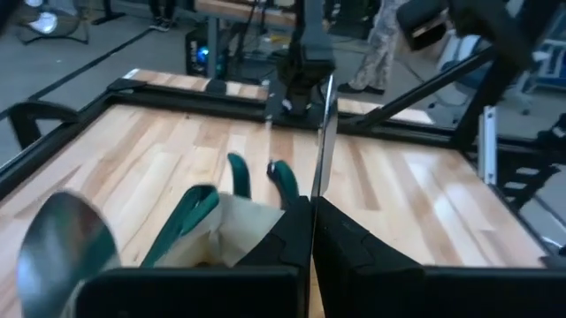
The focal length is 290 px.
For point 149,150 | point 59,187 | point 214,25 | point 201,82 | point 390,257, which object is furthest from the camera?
point 214,25

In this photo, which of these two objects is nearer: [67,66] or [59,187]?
[59,187]

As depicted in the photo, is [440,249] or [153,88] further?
[153,88]

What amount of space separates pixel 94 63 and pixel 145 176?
296.1 cm

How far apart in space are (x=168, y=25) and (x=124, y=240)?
4.406m

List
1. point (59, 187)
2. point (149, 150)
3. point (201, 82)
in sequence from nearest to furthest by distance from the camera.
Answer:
point (59, 187) → point (149, 150) → point (201, 82)

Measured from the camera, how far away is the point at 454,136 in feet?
2.113

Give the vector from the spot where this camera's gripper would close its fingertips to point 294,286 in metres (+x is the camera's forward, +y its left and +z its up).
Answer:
(-0.074, 0.009, 0.004)

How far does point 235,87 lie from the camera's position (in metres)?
0.735

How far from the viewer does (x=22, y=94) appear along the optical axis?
211.1 centimetres

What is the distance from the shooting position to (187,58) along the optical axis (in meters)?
2.402

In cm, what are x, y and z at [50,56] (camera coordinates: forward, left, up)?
(271.4, 224.0, 101.6)

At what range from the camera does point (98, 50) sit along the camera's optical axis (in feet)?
9.851

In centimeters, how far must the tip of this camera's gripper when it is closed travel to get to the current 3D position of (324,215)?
2.3

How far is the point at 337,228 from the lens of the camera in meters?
0.077

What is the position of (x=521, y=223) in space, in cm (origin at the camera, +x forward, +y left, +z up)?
(47.9, -40.0, -10.3)

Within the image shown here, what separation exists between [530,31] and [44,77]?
3106mm

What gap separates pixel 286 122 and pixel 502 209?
0.427 metres

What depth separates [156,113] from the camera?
0.581 metres

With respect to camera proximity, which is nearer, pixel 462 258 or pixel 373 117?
pixel 462 258

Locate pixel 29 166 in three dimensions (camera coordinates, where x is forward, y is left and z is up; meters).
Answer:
(0.396, 0.357, -0.006)

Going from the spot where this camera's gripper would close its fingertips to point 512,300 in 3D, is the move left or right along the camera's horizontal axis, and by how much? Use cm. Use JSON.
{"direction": "right", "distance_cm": 1.9}

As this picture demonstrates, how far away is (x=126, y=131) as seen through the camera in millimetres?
516

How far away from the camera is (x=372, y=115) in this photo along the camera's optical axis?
618 mm

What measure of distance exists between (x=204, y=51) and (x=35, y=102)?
2090mm

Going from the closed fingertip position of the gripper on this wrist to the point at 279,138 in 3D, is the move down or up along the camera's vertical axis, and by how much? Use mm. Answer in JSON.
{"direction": "up", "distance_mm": 67}

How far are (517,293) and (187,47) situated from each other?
2.655 metres
